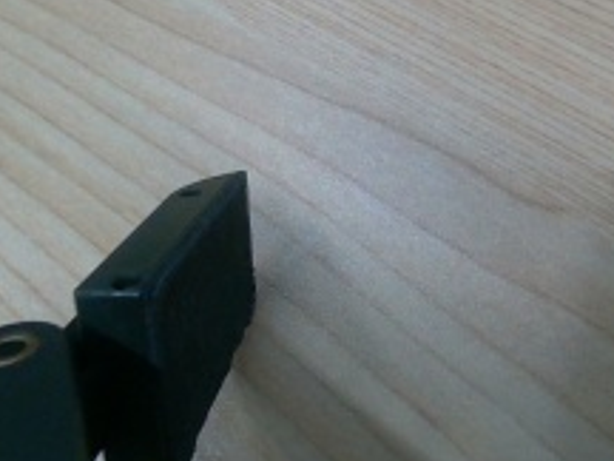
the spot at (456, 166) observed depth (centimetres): 11
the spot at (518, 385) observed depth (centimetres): 10
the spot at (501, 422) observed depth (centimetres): 9
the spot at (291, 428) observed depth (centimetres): 10
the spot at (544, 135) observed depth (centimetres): 11
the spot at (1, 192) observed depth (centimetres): 12
